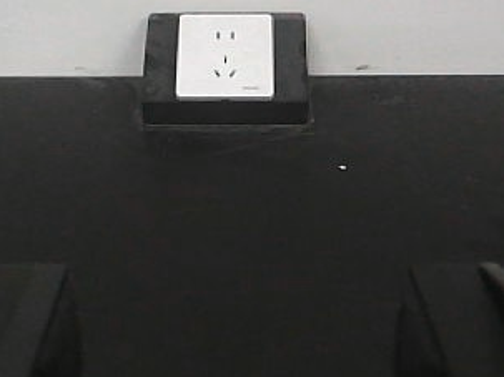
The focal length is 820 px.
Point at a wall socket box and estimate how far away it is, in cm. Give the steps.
Location: (222, 68)
Edge pixels: (143, 69), (306, 69)
Size in the image = 306 - 143 = 163 px
Physical size ≈ 14.6 cm
Distance from the camera = focal length · physical size / size in the image = 820 · 14.6 / 163 = 73.4 cm
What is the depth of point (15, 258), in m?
0.581
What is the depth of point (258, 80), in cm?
72.0
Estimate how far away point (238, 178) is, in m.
0.659
